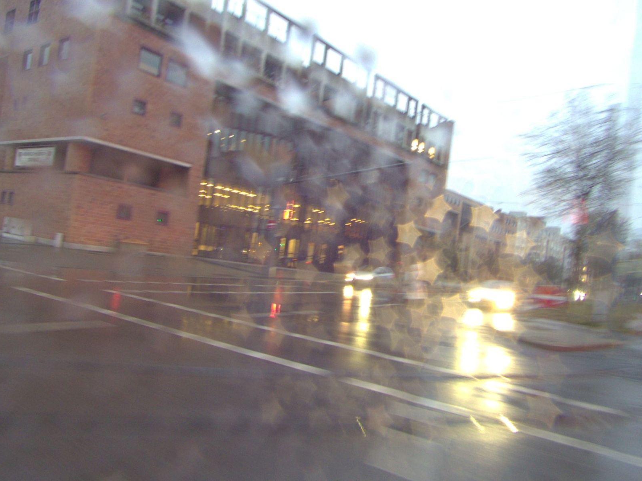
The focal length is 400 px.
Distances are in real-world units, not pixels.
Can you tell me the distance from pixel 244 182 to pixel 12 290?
72.9 feet

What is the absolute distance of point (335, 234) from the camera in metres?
33.7

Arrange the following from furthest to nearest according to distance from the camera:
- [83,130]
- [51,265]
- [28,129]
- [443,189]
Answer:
[443,189], [28,129], [83,130], [51,265]

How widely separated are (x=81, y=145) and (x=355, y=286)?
19.4 meters

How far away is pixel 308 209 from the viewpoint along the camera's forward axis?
32.2m

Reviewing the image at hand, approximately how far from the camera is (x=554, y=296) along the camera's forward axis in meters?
10.0

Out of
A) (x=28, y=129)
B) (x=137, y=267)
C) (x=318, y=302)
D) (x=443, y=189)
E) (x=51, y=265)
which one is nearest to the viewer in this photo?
(x=318, y=302)

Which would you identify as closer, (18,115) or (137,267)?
(137,267)

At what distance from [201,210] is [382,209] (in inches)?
691

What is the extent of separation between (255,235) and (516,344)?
22.9 meters

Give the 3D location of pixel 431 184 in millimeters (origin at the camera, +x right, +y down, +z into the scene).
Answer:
(14324, -7006, 51175)

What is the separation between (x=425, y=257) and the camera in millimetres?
47877

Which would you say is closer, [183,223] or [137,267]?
[137,267]

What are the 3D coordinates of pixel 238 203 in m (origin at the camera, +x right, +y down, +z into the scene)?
(-6.15, -2.64, 30.00)

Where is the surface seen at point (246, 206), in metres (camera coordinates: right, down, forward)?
(-5.62, -2.47, 30.13)

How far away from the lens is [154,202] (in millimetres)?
26784

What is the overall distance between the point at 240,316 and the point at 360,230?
42.8 ft

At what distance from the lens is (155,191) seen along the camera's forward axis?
26.8 m

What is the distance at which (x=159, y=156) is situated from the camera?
26908 mm

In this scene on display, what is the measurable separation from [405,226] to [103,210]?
101 ft

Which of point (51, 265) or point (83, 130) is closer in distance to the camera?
point (51, 265)

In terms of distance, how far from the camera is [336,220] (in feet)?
111

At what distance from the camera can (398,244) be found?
148 ft
